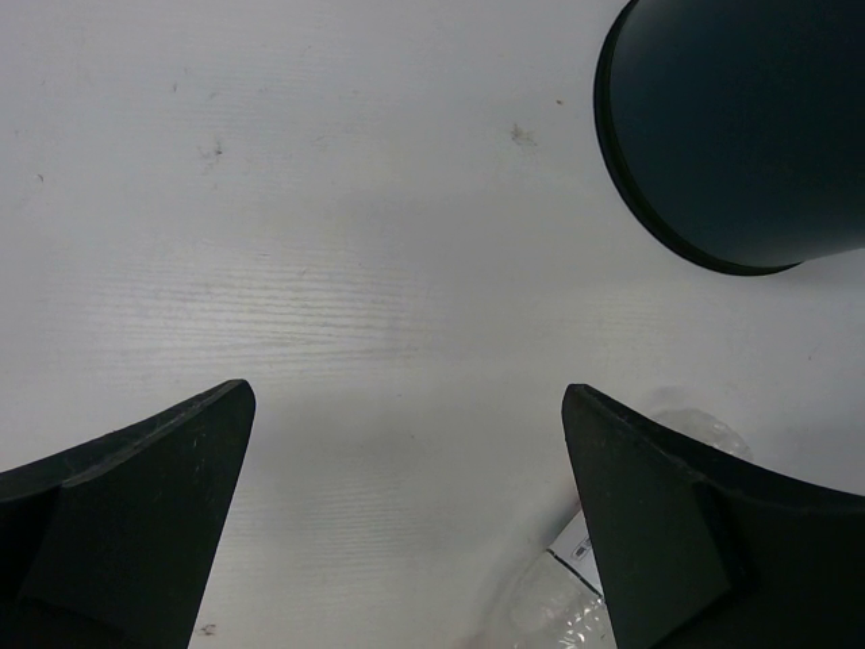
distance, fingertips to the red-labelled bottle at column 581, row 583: 20.1 centimetres
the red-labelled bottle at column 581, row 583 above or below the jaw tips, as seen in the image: below
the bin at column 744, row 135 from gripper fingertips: 24.2 centimetres
